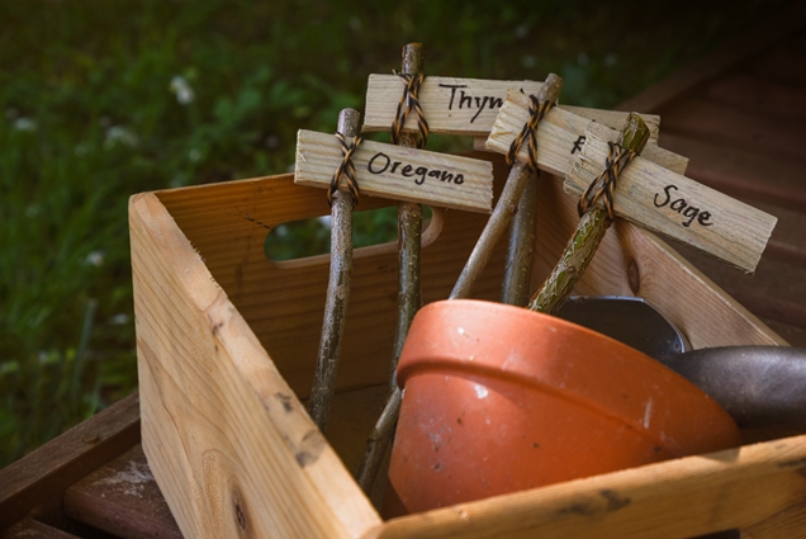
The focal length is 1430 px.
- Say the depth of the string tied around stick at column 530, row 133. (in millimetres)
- It's 669 mm away.
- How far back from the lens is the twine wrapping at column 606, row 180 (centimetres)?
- The twine wrapping at column 606, row 180 sits about 64.5 cm away.
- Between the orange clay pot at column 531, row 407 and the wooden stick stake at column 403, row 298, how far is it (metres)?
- About 0.168 m apart.
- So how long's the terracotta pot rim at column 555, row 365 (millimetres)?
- I'd guess 123 mm.
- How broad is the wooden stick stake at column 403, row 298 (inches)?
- My estimate is 0.4 in.
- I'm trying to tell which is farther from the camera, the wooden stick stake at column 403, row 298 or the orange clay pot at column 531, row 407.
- The wooden stick stake, I'd say.
